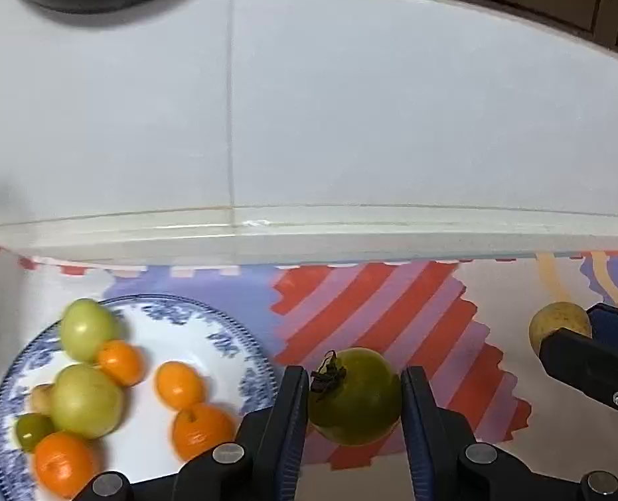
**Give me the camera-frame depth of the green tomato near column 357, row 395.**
about 10.4 cm

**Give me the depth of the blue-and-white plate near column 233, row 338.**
about 29.4 cm

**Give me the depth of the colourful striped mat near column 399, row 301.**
about 34.8 cm

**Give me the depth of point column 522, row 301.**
about 35.2 cm

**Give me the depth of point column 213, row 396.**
about 25.7 cm

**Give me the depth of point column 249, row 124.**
about 30.8 cm

